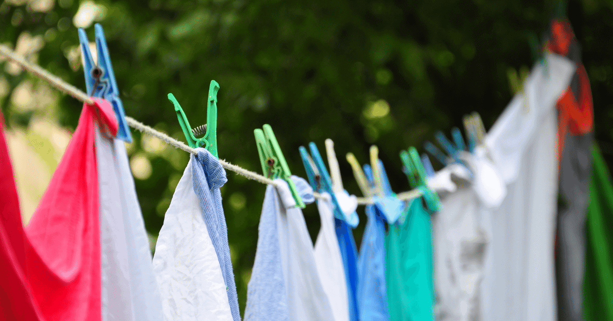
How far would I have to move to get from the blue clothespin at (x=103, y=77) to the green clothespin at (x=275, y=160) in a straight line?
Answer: Approximately 0.172 metres.
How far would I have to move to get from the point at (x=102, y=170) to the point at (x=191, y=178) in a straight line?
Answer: Approximately 0.065 metres.
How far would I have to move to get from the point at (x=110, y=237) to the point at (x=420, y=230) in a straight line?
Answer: Approximately 0.395 metres.
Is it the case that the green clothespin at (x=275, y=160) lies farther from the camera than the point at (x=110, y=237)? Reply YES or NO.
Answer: YES
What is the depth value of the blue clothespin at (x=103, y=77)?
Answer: Approximately 0.492 metres.
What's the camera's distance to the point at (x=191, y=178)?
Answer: Approximately 0.533 metres.
